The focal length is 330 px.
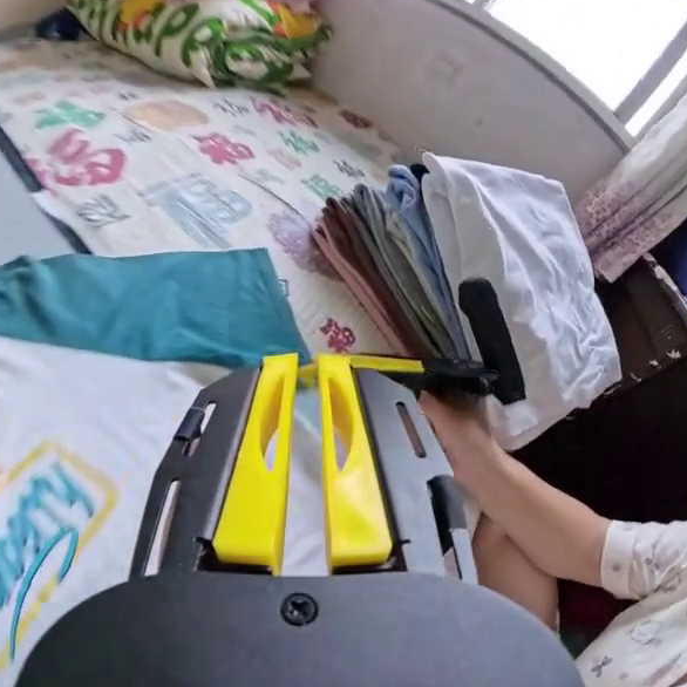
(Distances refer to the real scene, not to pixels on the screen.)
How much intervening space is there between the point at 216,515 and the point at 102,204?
1.693 feet

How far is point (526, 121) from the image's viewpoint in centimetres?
89.9

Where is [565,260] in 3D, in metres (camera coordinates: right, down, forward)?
(0.370, -0.136, 0.474)

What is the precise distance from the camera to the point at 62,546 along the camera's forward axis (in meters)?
0.178

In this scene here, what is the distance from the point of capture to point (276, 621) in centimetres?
4.2

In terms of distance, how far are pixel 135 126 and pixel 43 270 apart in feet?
1.554

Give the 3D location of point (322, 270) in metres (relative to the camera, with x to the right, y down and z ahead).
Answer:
(-0.032, -0.120, 0.535)

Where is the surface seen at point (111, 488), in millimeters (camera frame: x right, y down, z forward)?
(-200, 127, 226)

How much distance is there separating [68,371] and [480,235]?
0.503 metres

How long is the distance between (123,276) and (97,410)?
0.172 meters

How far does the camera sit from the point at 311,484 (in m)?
0.320

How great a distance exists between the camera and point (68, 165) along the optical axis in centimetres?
38.4

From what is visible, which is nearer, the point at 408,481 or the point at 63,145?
the point at 408,481

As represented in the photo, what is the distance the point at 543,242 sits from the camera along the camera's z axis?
1.506 feet

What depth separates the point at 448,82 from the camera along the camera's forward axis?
943 mm

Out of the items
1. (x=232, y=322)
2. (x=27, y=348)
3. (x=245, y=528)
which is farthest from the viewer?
(x=232, y=322)

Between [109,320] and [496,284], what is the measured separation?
46.8 centimetres

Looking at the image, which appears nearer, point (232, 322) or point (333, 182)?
point (232, 322)

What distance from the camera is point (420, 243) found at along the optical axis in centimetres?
48.9

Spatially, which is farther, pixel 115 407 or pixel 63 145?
pixel 63 145

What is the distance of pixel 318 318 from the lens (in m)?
0.475

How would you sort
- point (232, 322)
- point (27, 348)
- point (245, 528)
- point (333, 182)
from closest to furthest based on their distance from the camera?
1. point (245, 528)
2. point (27, 348)
3. point (232, 322)
4. point (333, 182)

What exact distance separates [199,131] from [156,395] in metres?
0.646
